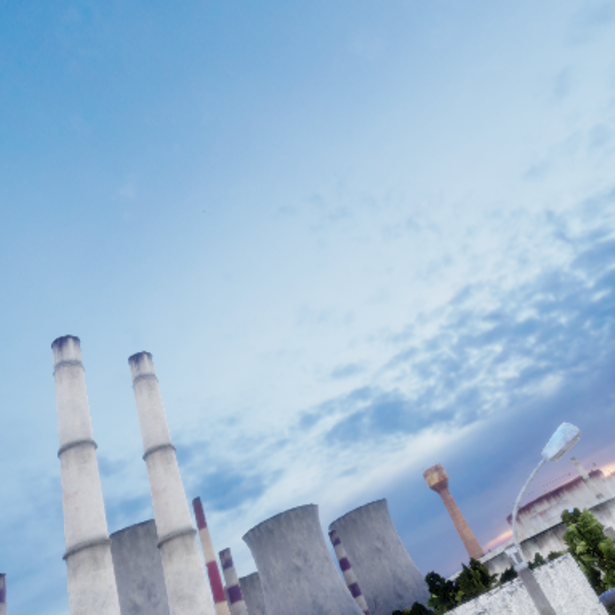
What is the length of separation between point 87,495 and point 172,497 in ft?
22.4

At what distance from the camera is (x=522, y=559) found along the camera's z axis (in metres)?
10.8

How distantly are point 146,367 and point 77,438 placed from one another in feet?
32.0

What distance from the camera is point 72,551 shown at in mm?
31103

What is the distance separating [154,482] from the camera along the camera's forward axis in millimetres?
38755

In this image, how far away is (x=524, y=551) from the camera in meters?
56.8

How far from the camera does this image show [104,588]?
30.4 meters

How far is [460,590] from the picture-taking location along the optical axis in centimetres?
4506

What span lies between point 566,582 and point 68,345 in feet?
116

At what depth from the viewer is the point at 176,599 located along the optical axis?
34900mm

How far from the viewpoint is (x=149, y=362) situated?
44.2 m

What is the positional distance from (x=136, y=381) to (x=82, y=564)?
48.7 ft

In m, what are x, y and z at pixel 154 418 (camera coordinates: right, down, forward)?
(-12.09, 8.59, 41.22)

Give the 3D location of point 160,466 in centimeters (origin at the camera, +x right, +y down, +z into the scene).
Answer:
(-1090, 1157, 3920)

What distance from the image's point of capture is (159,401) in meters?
42.5

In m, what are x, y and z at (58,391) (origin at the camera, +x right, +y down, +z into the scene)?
(-17.56, 5.82, 36.55)

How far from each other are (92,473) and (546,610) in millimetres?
30169
